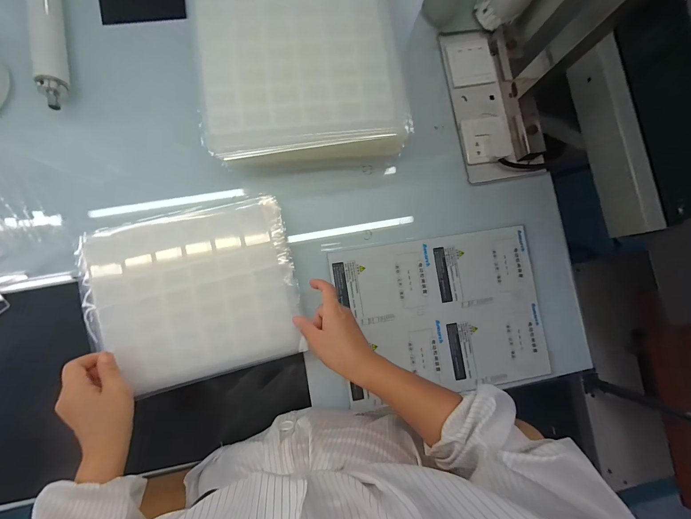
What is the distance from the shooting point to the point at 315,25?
1.417ft

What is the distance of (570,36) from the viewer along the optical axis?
1.460ft

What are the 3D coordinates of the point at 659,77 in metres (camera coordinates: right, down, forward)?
(1.016, -0.590, 0.976)

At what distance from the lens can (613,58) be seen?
0.590 m

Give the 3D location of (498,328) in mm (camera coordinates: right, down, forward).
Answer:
(273, 123, 539)

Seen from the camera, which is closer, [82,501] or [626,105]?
[82,501]

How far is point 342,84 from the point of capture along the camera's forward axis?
1.434 feet

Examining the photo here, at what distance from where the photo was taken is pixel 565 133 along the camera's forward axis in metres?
0.669

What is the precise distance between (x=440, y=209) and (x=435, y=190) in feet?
0.119

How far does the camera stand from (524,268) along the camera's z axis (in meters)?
0.552

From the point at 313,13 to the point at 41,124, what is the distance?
463 millimetres

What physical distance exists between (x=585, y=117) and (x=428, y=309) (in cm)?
56.6

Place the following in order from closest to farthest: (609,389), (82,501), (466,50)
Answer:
(82,501), (466,50), (609,389)

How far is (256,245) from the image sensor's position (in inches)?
17.98

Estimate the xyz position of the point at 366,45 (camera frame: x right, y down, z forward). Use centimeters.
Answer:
(3.0, -31.4, 44.3)

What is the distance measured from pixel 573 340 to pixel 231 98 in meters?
0.686

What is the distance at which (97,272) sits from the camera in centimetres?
42.2

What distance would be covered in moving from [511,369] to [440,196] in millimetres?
339

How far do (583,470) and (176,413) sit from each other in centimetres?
56.6

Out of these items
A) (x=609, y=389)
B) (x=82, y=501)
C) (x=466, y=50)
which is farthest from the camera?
(x=609, y=389)

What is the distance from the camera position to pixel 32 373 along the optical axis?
0.510m

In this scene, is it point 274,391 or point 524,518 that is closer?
point 524,518
